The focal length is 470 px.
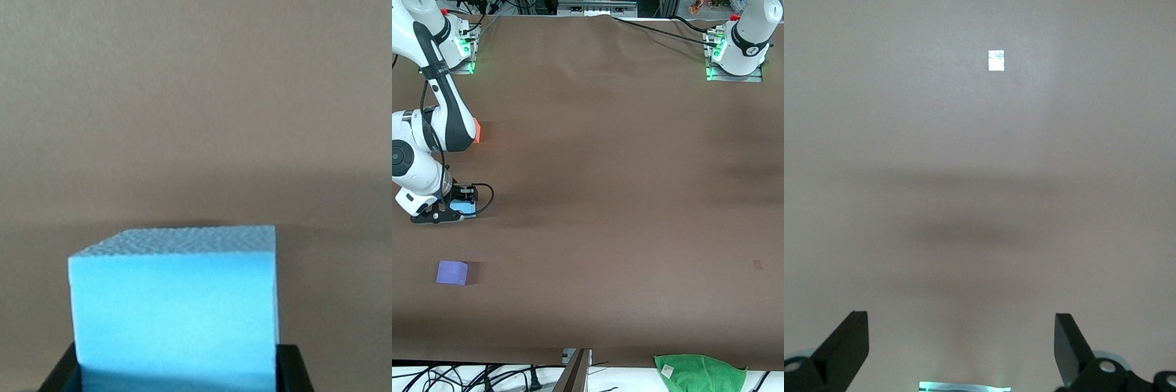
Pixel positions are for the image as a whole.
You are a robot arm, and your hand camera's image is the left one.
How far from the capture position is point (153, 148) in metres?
0.204

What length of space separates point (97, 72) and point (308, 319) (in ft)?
0.470

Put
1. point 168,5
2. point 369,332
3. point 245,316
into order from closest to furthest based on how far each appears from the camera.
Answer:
point 245,316, point 168,5, point 369,332

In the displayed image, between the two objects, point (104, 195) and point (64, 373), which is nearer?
point (64, 373)

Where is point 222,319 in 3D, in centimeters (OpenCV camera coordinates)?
(0.7, 3.2, 12.3)

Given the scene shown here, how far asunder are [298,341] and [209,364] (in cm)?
10.5

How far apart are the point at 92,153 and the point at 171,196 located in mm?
39

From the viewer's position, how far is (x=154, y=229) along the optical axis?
21.0cm

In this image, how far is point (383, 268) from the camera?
209 mm

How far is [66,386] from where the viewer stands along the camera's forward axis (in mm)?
131

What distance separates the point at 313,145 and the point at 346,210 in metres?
0.033

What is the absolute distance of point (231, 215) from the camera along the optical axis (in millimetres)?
208

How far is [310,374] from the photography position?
220mm

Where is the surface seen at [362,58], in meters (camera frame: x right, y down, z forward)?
(0.069, -0.057, 0.193)

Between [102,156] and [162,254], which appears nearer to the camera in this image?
[162,254]

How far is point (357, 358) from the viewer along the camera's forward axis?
0.217m

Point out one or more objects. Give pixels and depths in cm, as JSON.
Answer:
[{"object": "blue block", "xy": [176, 332], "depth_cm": 12.5}]

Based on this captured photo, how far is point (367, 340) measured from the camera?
8.48 inches
